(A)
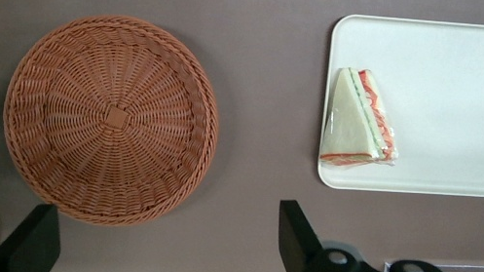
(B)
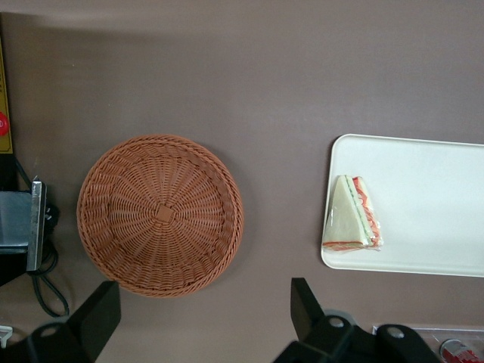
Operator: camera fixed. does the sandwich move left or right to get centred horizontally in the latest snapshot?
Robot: Left.
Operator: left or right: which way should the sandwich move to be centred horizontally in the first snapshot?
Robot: Left.
